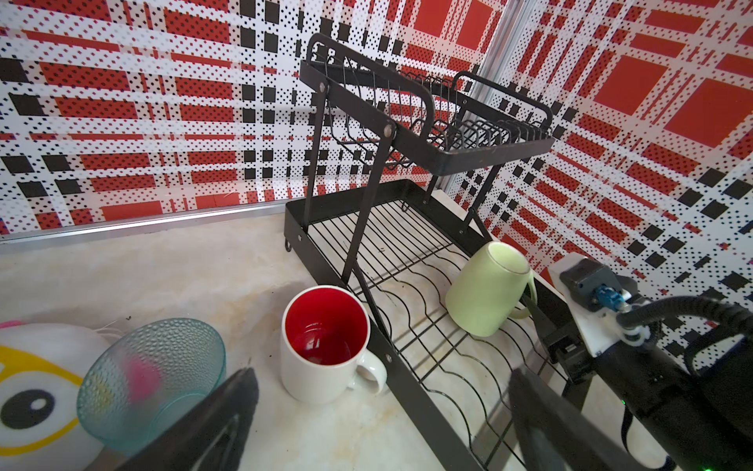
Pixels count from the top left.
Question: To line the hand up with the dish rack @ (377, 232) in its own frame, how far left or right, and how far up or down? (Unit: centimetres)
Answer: To line the gripper up with the dish rack @ (377, 232) in its own frame, it should move 0.5 cm to the left and 14.0 cm down.

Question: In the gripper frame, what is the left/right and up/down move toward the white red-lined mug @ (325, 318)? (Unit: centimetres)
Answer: Move 6.3 cm to the left and 13.1 cm down.

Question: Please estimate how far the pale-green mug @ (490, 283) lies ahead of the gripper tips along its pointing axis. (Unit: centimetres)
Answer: The pale-green mug @ (490, 283): 20.4 cm.

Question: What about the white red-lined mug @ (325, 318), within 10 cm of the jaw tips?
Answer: No.

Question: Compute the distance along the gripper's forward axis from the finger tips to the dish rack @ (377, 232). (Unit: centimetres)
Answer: Roughly 38.9 cm ahead of the tips.

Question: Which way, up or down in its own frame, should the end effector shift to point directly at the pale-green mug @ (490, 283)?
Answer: To aim directly at the pale-green mug @ (490, 283), the end effector must shift, in its own frame, down.

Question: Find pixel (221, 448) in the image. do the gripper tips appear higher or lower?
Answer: The gripper tips are higher in the image.

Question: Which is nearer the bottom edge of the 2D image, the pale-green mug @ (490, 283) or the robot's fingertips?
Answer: The robot's fingertips are closer to the bottom edge than the pale-green mug @ (490, 283).

